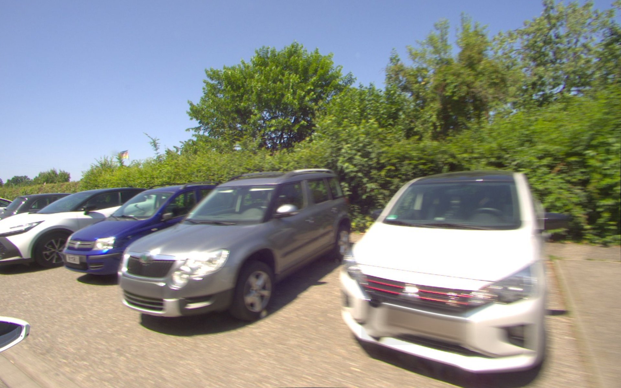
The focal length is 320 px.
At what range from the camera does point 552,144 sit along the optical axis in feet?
20.7

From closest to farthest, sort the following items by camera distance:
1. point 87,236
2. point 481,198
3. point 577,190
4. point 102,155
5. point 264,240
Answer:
point 264,240, point 481,198, point 87,236, point 577,190, point 102,155

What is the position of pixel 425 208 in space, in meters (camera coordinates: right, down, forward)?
(1.58, 0.12, 4.39)

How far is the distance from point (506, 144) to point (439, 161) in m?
1.34

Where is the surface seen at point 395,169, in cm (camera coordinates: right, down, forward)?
(203, -71, 762)

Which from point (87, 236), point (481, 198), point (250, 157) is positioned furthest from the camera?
point (250, 157)

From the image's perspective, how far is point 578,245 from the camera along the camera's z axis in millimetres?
5774

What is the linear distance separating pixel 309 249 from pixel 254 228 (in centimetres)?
131

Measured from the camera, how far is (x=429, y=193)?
422 cm

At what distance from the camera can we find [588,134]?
5800 mm

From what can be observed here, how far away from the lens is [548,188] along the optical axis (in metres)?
5.88

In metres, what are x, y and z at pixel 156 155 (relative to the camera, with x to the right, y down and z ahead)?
(-7.55, -2.09, 15.50)

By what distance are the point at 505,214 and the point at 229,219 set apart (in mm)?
3420

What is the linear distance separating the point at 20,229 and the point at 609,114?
10.9 meters

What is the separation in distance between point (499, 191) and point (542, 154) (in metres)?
3.21

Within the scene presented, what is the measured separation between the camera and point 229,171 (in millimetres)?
10806

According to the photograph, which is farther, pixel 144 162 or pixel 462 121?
pixel 144 162

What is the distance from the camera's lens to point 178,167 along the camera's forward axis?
1300 cm

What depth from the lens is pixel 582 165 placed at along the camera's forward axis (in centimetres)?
585

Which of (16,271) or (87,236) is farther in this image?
(16,271)

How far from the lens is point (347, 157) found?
8170 millimetres

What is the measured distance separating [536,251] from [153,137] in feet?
51.0

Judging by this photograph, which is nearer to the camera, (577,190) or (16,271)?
(577,190)
